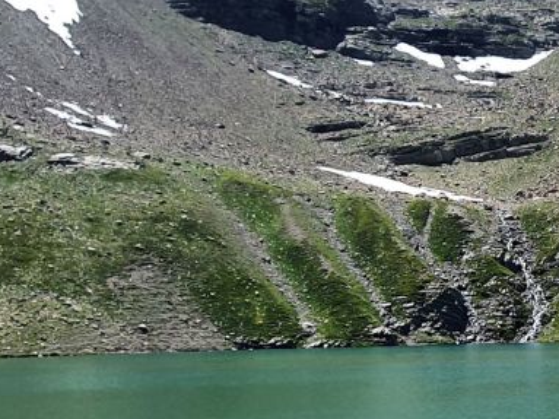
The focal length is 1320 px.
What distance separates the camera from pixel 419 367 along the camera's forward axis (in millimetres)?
79147

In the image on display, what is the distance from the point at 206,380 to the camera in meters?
73.1

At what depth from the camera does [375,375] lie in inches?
2825

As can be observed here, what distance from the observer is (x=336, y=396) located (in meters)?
59.3

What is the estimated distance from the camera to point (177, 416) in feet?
171

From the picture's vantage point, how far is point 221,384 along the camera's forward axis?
227 feet

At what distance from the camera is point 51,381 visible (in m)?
76.9
